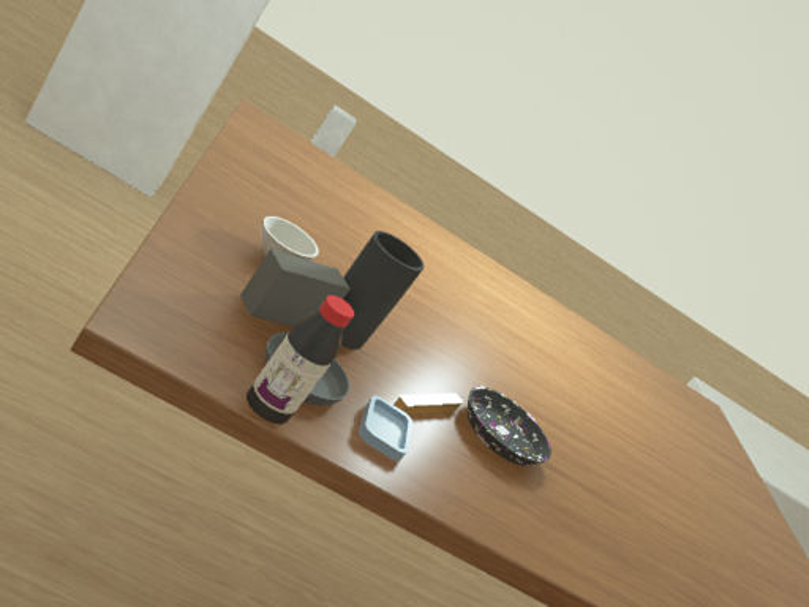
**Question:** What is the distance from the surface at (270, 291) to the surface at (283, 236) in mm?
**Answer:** 197 millimetres

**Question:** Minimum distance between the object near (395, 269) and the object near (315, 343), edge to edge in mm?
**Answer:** 176 millimetres

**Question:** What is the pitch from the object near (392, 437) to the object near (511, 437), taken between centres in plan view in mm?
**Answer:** 225 millimetres

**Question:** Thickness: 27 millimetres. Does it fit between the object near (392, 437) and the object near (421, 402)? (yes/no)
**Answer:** no

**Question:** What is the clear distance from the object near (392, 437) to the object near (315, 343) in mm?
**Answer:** 86 millimetres

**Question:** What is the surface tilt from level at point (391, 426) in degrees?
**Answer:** 1°

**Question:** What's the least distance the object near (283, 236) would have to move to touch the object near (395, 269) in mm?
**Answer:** 59 millimetres

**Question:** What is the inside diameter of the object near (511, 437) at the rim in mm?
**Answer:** 123 millimetres

